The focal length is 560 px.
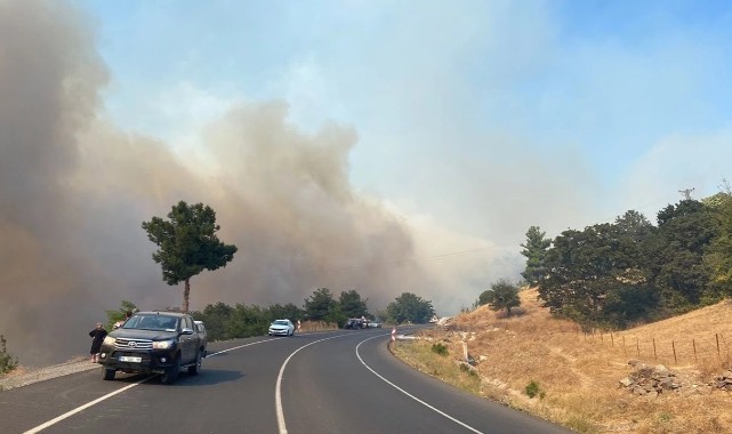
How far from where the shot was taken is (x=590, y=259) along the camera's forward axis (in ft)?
214

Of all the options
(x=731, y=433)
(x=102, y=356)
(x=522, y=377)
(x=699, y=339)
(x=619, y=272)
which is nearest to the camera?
(x=731, y=433)

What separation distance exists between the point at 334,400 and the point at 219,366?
816 centimetres

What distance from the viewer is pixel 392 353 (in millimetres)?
35906

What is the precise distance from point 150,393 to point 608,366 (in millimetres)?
21199

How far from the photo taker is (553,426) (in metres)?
13.1

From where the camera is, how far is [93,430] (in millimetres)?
8852

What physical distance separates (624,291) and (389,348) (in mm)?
33331

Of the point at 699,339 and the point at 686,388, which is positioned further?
the point at 699,339

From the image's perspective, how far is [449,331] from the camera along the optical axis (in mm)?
65312

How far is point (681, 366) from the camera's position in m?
25.2

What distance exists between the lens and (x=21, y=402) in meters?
11.3

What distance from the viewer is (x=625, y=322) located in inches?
2331

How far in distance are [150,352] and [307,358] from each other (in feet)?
48.5

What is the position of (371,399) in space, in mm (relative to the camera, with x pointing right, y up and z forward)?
(153, -4873, 15078)

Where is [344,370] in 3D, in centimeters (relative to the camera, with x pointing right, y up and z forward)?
(-89, -629, 2308)

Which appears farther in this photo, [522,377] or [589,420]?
[522,377]

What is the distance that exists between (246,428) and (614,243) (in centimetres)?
6407

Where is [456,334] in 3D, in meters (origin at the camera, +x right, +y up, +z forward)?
(9.49, -12.31, 59.25)

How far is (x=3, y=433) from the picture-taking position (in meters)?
8.33

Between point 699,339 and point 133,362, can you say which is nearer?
point 133,362

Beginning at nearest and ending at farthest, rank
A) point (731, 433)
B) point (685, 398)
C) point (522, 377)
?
point (731, 433)
point (685, 398)
point (522, 377)

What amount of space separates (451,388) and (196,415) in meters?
11.5
